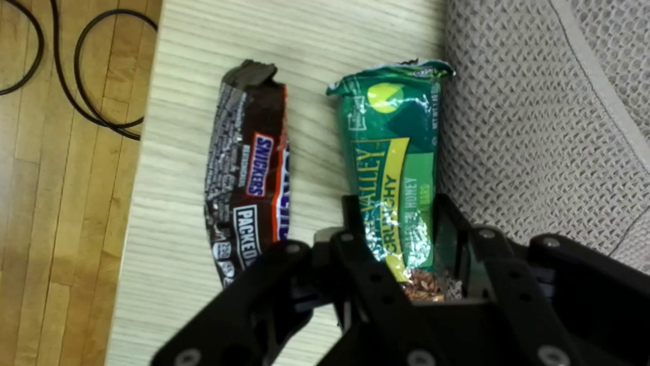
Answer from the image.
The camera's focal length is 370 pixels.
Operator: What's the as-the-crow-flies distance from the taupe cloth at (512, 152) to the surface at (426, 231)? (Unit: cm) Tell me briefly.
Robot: That's roughly 5.3 cm.
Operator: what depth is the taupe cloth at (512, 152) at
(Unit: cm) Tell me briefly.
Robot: Estimated at 16.6 cm.
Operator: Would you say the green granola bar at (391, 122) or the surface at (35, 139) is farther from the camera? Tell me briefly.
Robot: The surface at (35, 139) is further.
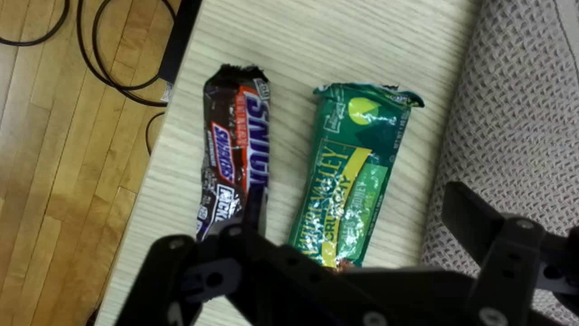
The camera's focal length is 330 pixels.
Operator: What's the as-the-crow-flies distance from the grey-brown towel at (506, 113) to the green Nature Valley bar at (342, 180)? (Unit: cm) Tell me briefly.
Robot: That's roughly 8.4 cm.
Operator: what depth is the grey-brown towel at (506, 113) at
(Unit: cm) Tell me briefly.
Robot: Estimated at 15.6 cm.
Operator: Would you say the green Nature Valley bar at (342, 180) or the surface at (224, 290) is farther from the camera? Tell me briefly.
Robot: The green Nature Valley bar at (342, 180) is further.
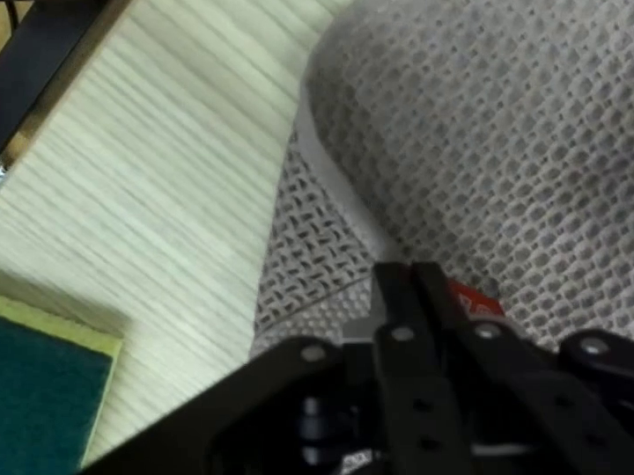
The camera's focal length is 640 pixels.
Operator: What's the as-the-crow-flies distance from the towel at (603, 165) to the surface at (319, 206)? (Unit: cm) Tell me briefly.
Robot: That's roughly 7.7 cm.
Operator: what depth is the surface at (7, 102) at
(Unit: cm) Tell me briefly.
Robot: Estimated at 84.4 cm.
